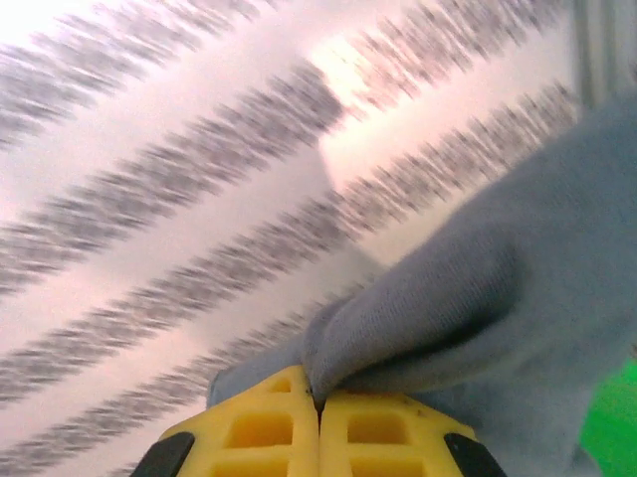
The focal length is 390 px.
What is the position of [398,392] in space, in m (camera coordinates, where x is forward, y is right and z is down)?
(0.077, 0.016, 0.030)

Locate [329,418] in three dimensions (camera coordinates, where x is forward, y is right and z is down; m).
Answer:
(0.068, 0.002, 0.031)

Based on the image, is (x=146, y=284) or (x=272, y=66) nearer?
(x=272, y=66)

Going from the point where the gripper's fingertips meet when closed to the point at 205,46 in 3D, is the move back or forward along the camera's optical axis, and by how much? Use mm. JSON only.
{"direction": "forward", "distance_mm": 280}

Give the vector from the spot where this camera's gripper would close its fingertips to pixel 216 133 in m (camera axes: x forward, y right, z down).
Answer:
(0.317, -0.108, -0.150)

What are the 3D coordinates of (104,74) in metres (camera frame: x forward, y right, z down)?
(0.370, -0.205, -0.162)

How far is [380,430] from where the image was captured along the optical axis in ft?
0.236

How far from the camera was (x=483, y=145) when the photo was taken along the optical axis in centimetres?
46.3

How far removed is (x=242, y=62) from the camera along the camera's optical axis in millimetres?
385

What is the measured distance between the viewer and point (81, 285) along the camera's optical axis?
1.521 ft

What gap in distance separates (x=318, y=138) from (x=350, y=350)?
382 millimetres

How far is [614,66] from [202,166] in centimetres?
44.9

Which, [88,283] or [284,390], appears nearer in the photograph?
[284,390]

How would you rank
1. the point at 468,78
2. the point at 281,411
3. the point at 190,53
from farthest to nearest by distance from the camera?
the point at 468,78 → the point at 190,53 → the point at 281,411

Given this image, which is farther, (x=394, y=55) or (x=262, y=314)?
(x=262, y=314)

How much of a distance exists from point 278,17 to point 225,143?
134 millimetres

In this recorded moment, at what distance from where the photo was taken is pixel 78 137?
15.38 inches

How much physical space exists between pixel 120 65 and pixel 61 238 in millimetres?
202

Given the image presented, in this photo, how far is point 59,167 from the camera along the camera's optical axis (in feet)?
1.313

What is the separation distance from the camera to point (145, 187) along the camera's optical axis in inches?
16.68

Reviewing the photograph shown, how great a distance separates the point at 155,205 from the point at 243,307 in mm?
171

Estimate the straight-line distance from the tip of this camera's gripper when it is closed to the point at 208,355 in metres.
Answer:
0.489

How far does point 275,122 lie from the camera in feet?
1.363

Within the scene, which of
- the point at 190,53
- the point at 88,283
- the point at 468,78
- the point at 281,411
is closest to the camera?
the point at 281,411

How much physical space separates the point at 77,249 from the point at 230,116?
23.4cm

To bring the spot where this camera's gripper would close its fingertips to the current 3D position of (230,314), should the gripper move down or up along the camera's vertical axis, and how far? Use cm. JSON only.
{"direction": "down", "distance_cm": 5.9}

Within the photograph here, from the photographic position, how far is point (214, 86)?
1.281 ft
